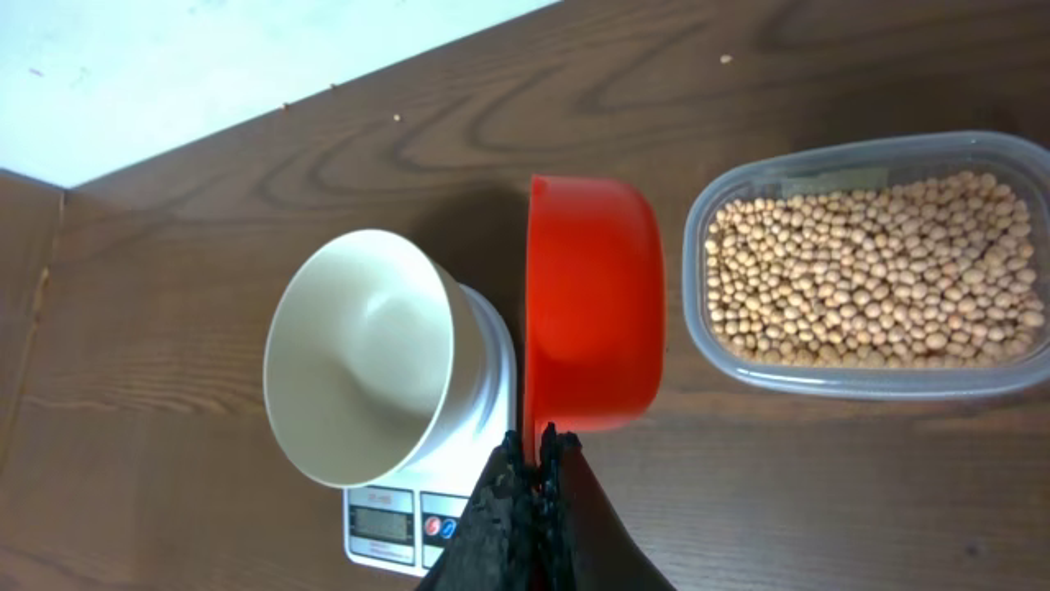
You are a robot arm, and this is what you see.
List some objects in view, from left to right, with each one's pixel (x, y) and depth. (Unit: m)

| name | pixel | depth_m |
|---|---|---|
| white bowl | [374, 353] | 0.420 |
| white digital kitchen scale | [406, 519] | 0.399 |
| clear plastic container | [1019, 163] | 0.230 |

